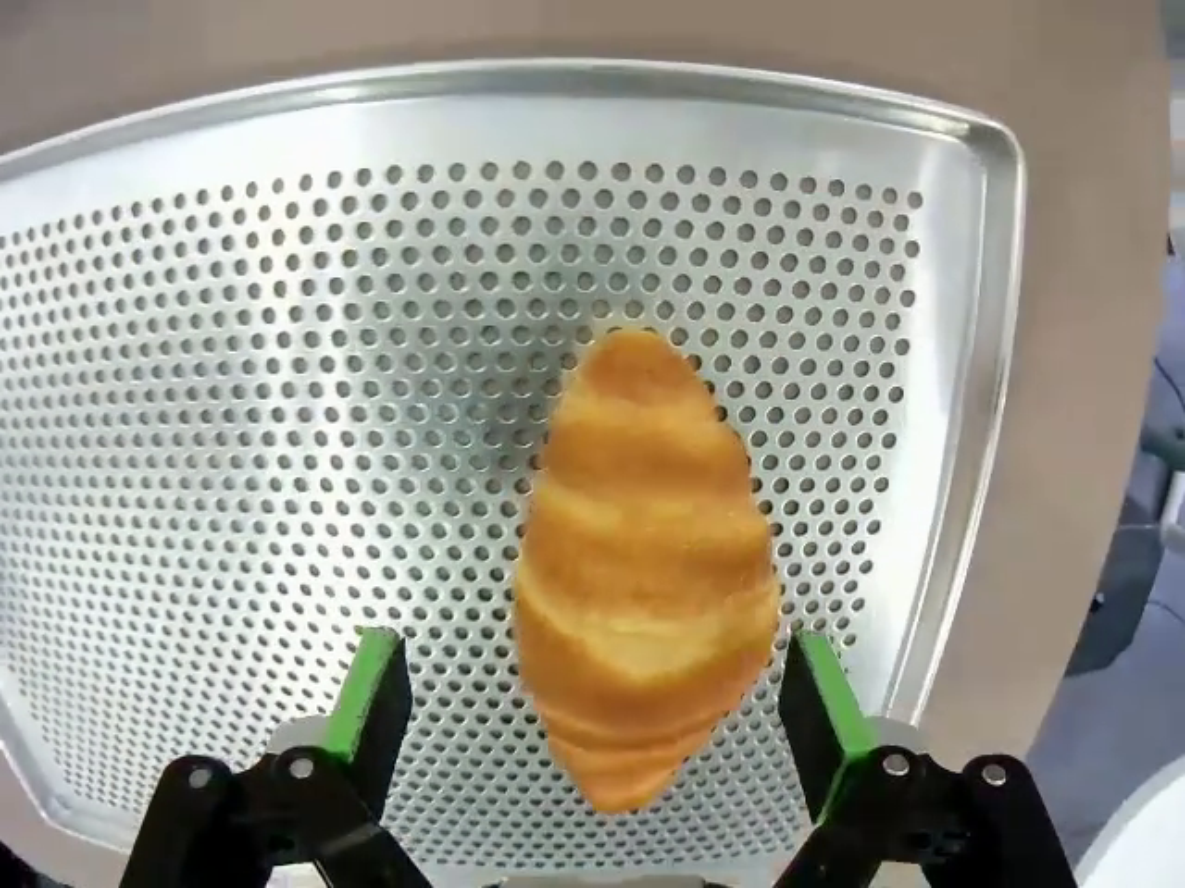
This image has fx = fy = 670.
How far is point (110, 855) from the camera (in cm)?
25.1
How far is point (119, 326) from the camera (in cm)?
16.2
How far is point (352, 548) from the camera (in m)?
0.19
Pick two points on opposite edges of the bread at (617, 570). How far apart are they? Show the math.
Real span ~ 6.1 cm
Opposite edges: (517, 570), (771, 570)
Span in pixels = 771 - 517 = 254 px
